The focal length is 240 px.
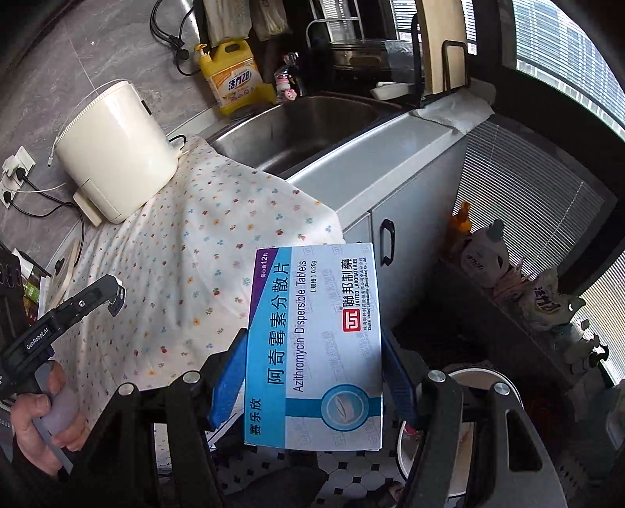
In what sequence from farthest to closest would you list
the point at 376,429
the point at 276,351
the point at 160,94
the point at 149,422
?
the point at 160,94 > the point at 276,351 > the point at 376,429 > the point at 149,422

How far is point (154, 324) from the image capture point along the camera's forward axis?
0.734 feet

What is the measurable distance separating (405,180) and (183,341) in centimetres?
33.6

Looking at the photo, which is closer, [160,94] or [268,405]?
[268,405]

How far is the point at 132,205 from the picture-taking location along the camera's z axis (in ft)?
1.21

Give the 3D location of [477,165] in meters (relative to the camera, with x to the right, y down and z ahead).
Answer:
(0.474, -0.293, 0.522)

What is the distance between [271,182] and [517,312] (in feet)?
2.75

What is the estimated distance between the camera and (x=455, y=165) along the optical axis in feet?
1.33

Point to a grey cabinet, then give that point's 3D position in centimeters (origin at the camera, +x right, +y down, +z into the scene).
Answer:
(420, 221), at (21.9, -9.4, 44.8)

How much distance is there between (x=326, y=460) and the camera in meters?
0.80

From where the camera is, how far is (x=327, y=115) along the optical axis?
497mm

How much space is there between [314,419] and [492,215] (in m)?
0.77

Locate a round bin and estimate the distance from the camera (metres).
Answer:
(483, 375), 0.312 metres

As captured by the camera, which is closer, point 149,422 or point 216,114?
point 149,422

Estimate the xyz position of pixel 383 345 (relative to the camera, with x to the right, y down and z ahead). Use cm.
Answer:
(3.2, 3.5, 10.1)

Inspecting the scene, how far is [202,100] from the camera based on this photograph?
0.51 metres

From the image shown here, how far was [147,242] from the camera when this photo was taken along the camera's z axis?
317 mm

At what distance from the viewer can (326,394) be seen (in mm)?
94

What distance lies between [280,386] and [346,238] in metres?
0.25

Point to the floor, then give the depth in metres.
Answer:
[352,473], 0.741 metres
